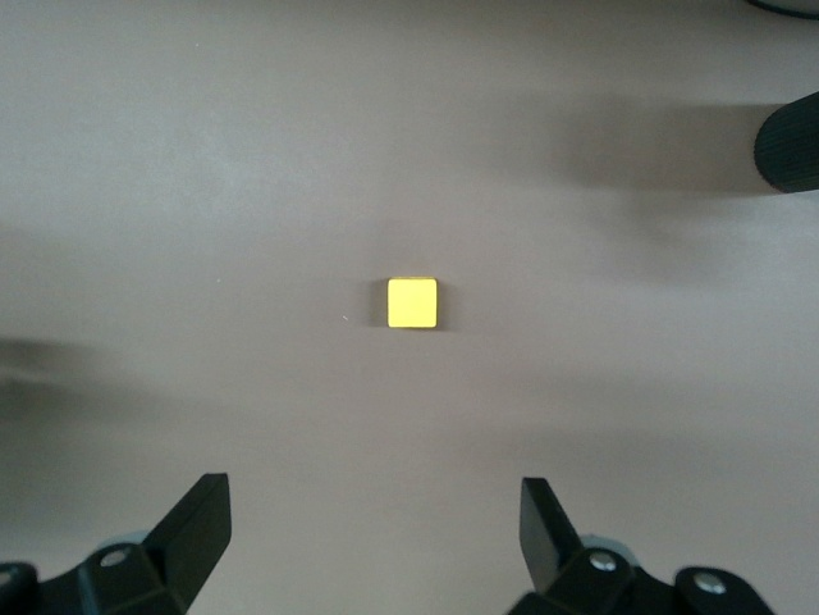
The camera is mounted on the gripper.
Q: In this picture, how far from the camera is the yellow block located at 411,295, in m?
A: 0.512 metres
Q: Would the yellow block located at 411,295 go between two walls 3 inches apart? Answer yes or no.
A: yes
